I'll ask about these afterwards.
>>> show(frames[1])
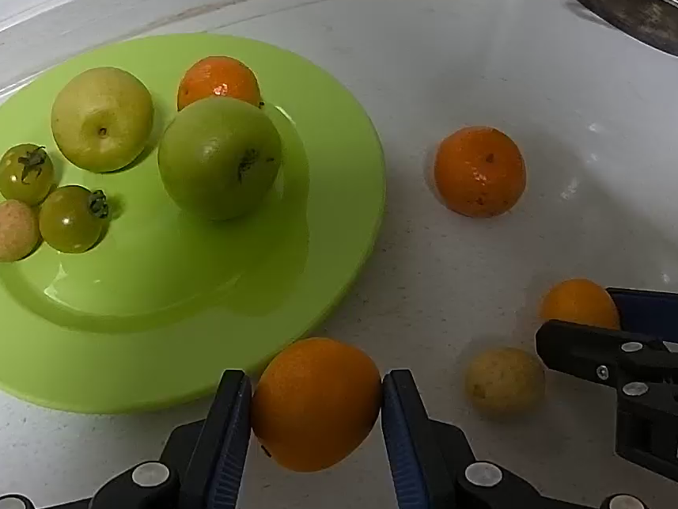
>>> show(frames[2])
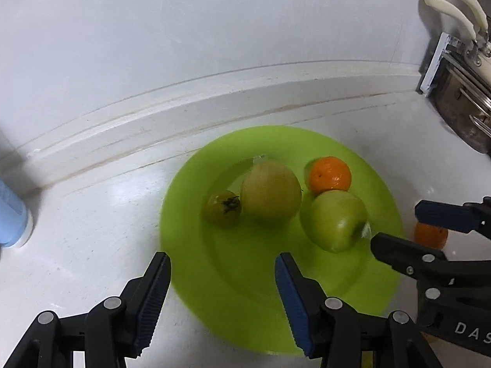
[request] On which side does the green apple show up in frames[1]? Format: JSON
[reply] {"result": "left"}
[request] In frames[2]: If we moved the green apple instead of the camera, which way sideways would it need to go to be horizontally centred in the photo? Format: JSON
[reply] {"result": "left"}
